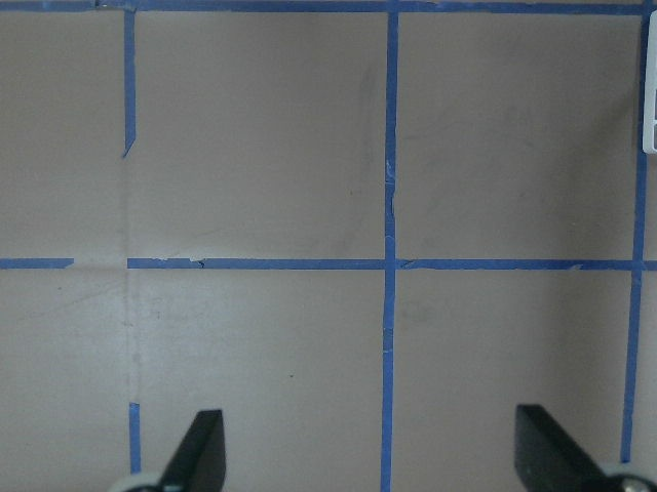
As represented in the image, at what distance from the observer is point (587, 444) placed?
46.9 cm

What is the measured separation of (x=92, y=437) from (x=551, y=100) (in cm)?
54.4

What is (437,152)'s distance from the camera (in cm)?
44.7

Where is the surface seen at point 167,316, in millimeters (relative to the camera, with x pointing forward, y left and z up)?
(457, 156, -67)

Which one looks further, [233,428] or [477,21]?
[233,428]

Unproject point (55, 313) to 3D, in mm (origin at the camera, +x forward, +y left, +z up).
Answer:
(456, 263, -64)

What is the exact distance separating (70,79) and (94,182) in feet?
0.32

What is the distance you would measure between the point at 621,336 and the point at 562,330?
0.06 meters

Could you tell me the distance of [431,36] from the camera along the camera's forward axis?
43.9 centimetres

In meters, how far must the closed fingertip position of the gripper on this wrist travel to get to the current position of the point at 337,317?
0.30

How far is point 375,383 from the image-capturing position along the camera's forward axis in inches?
18.24

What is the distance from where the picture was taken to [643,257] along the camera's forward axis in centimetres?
45.5

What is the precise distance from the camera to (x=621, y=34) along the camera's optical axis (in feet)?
1.44

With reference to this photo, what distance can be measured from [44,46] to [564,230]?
1.685 feet

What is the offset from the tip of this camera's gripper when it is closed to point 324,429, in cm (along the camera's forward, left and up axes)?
(30.6, 1.7, -12.2)

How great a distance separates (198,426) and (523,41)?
44.4 cm

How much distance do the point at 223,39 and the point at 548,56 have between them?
0.30 metres

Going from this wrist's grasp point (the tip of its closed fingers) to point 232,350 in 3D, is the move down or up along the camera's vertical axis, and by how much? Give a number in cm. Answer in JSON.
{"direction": "down", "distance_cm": 4.3}

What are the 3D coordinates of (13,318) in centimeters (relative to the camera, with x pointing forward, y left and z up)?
(45.6, 30.4, -6.9)

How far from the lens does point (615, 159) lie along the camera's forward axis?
44.8 cm

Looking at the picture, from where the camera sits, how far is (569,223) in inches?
17.81

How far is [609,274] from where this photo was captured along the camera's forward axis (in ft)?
1.50

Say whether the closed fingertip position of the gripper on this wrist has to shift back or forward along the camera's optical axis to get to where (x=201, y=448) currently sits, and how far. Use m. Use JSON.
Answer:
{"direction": "back", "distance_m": 0.038}
